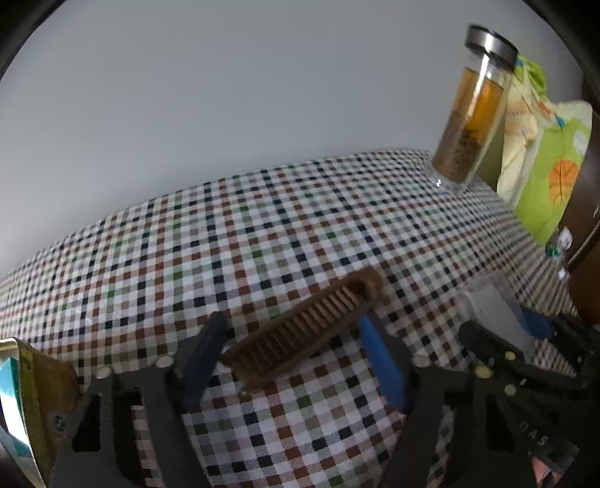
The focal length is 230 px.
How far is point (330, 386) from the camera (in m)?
0.099
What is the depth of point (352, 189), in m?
0.196
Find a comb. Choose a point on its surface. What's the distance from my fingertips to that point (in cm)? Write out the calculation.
Where the fingertips would meet: at (292, 314), depth ~ 13.1 cm
Comb: at (300, 329), depth ~ 10.2 cm
Forward = object depth - fingertip depth = 10.2 - 13.1 = -2.9 cm
Right of the fingertips ~ 0.3 cm
Down from the fingertips ~ -0.1 cm
Straight-line distance = sqrt(forward**2 + right**2 + down**2) = sqrt((-2.9)**2 + 0.3**2 + (-0.1)**2) = 2.9 cm
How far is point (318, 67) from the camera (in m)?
0.149
